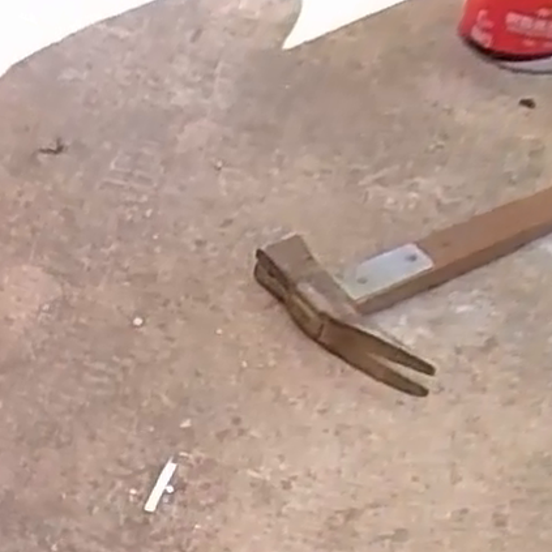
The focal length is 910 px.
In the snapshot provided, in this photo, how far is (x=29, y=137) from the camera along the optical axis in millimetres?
754

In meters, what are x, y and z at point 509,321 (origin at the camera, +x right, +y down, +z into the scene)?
(0.148, 0.031, 0.617)

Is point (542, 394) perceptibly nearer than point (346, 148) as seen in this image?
Yes

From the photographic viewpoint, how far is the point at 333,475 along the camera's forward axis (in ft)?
1.712

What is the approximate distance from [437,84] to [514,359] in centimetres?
28.3

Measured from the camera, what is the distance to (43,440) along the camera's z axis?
0.527m

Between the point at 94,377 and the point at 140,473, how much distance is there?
79 millimetres

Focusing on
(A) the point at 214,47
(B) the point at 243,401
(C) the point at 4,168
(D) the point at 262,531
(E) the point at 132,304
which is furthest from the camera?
(A) the point at 214,47

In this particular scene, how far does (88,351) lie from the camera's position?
58.0 cm

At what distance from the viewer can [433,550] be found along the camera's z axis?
1.611 ft

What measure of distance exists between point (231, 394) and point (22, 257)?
19.8 cm

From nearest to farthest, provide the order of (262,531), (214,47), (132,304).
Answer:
(262,531) < (132,304) < (214,47)

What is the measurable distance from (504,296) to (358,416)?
0.469 ft

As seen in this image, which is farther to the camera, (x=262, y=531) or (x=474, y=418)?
(x=474, y=418)

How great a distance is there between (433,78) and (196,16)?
0.798ft

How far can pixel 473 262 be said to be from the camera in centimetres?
63.1

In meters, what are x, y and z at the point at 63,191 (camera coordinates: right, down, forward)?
(-0.162, -0.065, 0.696)

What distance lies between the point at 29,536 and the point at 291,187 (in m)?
0.342

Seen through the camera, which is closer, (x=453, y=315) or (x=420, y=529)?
(x=420, y=529)

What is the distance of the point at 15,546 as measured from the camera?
1.544 ft

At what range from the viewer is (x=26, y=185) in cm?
70.1

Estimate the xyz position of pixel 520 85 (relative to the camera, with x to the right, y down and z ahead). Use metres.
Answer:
(0.186, -0.144, 0.775)

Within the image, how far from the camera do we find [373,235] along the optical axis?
67.6 centimetres
